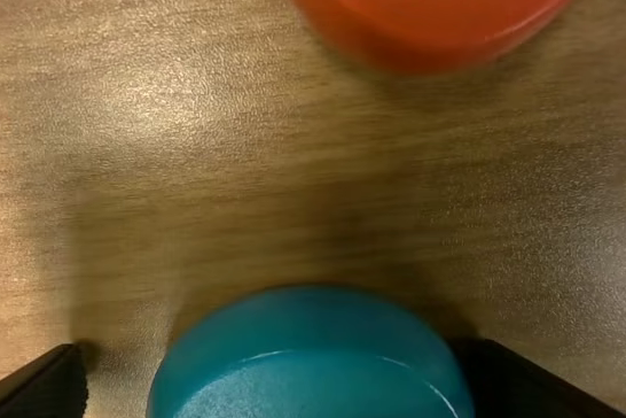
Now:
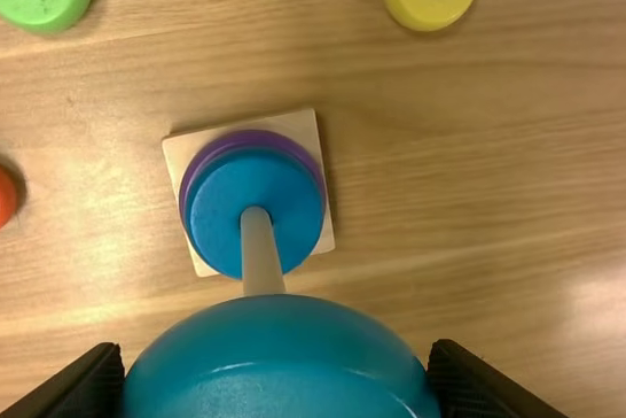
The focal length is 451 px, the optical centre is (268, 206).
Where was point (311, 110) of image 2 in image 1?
out of view
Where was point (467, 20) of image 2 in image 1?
out of view
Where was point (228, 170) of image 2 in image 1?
out of view
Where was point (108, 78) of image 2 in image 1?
out of view
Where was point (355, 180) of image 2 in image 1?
out of view
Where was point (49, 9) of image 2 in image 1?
out of view
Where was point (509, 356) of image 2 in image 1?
out of view
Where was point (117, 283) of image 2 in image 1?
out of view
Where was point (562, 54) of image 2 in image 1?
out of view
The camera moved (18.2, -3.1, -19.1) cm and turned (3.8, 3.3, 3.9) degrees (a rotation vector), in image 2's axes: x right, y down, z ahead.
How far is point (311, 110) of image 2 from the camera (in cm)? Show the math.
Same point in image 1: out of view, so can't triangulate
Depth ≈ 24.0 cm
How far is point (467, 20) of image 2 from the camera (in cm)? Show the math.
Same point in image 1: out of view, so can't triangulate
Depth ≈ 24.8 cm
